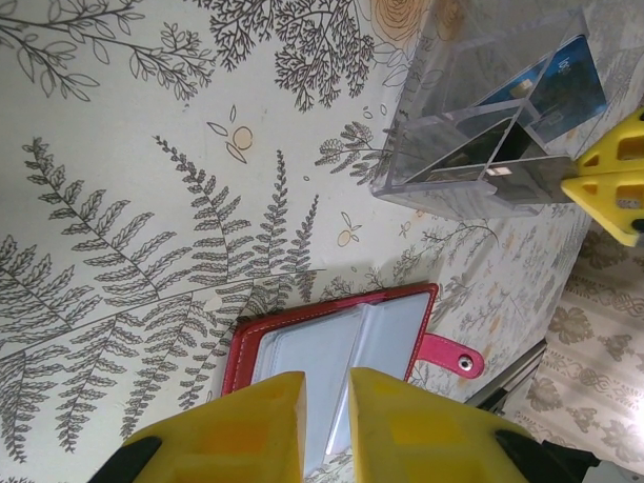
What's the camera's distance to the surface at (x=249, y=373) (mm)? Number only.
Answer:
159
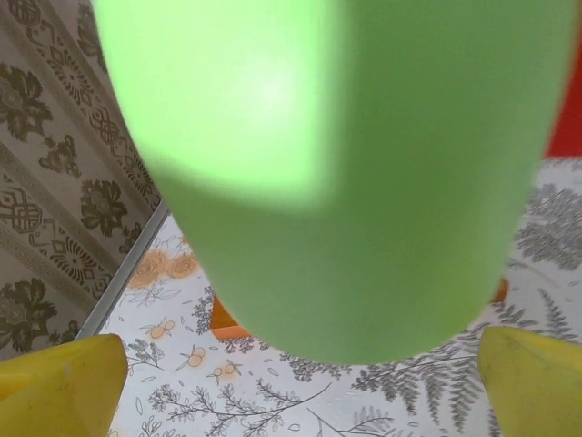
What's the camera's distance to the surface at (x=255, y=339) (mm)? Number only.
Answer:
269
